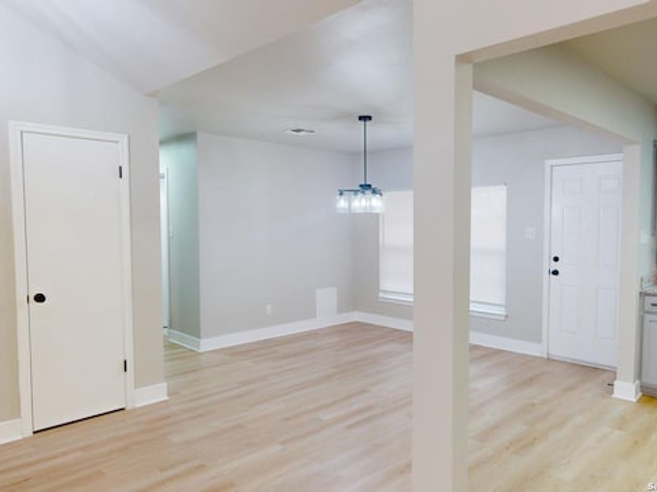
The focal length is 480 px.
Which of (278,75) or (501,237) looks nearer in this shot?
(278,75)

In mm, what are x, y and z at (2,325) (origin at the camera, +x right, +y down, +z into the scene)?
(-2220, 547, 3407)

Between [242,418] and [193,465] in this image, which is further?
[242,418]

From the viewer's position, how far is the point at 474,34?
6.09ft

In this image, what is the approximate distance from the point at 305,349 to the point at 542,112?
382cm

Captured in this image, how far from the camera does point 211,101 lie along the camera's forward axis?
4.17m

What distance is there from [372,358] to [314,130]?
2622 millimetres

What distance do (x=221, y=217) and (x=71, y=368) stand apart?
2.57 m

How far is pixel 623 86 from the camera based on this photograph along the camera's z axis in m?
3.57

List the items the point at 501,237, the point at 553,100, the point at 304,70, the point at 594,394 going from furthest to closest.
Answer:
the point at 501,237, the point at 594,394, the point at 304,70, the point at 553,100

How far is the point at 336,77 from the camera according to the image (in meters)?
3.43

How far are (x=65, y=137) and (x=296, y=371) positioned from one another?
9.43 feet

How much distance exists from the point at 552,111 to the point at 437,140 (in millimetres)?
1299

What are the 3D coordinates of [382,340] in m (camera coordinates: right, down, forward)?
(0.69, 1.21, 6.03)

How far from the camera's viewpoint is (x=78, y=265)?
12.1 feet

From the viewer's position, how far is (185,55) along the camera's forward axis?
316 centimetres

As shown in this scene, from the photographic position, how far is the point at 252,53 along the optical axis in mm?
3021

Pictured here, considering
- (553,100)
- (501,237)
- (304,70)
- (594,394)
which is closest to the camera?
(553,100)

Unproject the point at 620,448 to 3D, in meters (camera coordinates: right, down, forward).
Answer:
(1.92, 1.33, 3.01)

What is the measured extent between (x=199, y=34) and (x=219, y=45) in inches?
5.2

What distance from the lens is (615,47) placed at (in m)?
2.84

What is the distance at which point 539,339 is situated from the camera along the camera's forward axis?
17.1 feet

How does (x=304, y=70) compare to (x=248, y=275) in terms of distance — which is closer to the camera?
(x=304, y=70)
